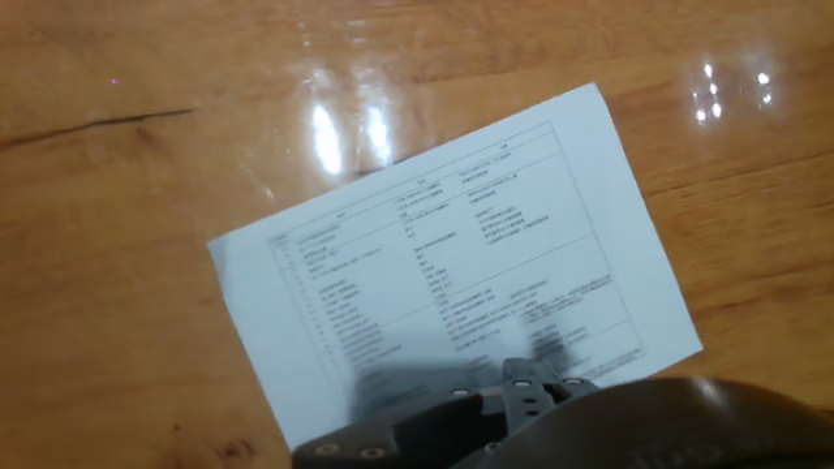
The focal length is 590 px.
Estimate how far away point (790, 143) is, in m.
0.44
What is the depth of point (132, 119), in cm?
39.3
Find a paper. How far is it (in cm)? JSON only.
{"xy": [478, 258], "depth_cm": 41.9}
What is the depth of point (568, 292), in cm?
42.6
